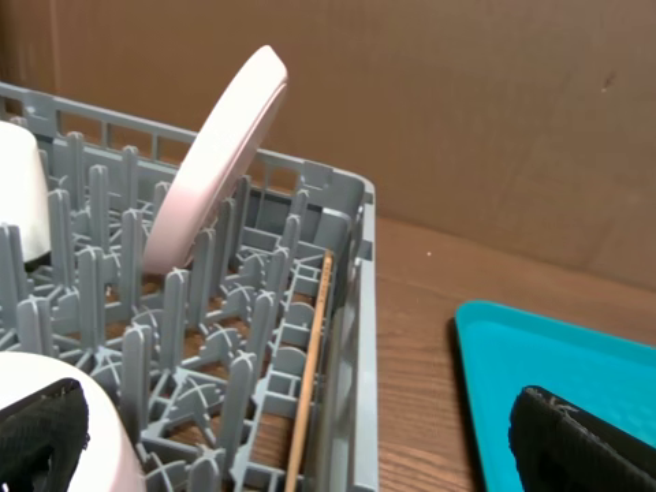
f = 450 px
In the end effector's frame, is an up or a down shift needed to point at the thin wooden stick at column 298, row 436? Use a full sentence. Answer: To aim directly at the thin wooden stick at column 298, row 436, the end effector must shift, in its own frame, down.
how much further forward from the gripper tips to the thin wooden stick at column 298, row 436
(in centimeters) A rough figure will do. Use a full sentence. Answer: Along where the gripper points, the separation between its tips and the thin wooden stick at column 298, row 436 is 11 cm.
